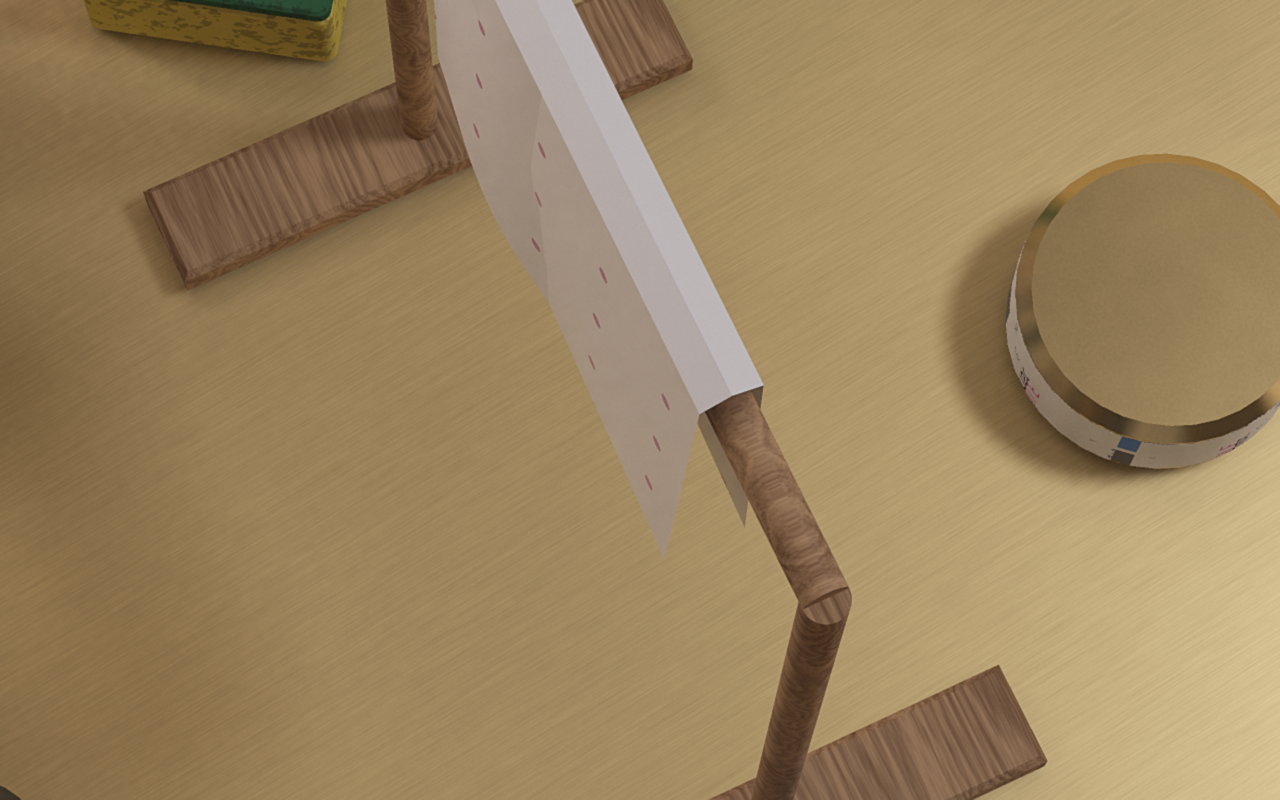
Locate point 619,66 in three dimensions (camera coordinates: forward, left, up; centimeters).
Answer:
(114.3, 0.6, 9.6)

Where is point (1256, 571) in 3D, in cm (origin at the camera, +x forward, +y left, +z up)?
(111.7, -17.4, -4.8)

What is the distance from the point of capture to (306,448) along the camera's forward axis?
1122mm

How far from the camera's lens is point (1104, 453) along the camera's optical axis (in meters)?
1.12

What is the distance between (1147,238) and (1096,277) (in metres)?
0.02

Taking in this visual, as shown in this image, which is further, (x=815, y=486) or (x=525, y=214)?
(x=815, y=486)

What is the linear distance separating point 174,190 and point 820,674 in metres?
0.34

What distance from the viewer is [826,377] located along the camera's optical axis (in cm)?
113.0

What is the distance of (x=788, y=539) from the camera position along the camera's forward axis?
0.81 m

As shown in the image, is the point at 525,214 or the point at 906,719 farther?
the point at 906,719

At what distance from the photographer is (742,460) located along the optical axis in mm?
815

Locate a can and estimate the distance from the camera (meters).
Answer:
(1151, 311), 1.101 meters

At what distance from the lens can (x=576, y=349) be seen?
3.052 feet

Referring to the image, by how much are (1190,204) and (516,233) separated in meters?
0.25

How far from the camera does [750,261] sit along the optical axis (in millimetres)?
1140

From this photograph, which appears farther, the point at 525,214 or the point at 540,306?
the point at 540,306

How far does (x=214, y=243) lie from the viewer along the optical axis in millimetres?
1126

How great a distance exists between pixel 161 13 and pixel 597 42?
125 millimetres
